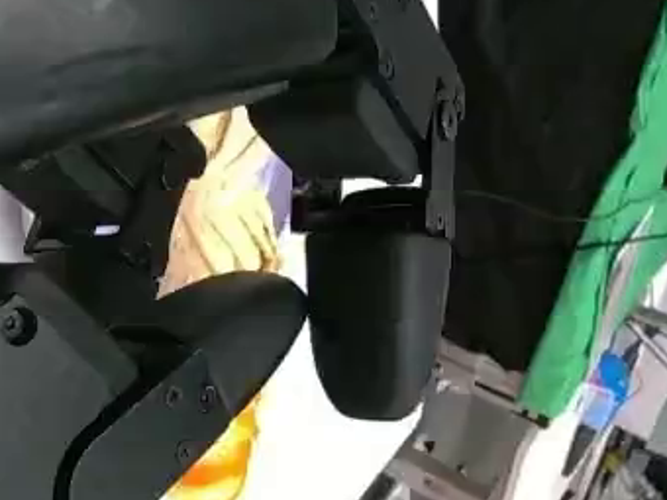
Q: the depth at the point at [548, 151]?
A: 38.0 inches
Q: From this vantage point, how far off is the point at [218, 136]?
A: 13.4 inches
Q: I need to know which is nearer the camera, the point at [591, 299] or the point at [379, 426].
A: the point at [379, 426]
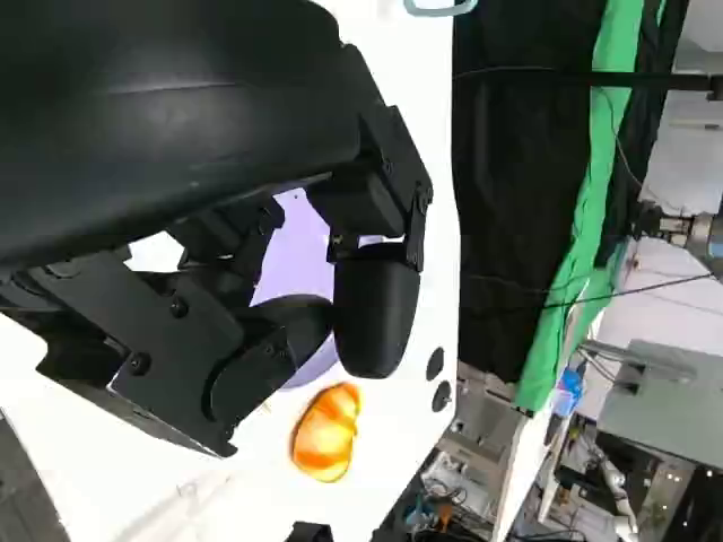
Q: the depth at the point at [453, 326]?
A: 28.5 inches
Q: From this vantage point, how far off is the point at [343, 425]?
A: 17.8 inches
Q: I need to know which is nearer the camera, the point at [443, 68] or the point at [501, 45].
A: the point at [443, 68]
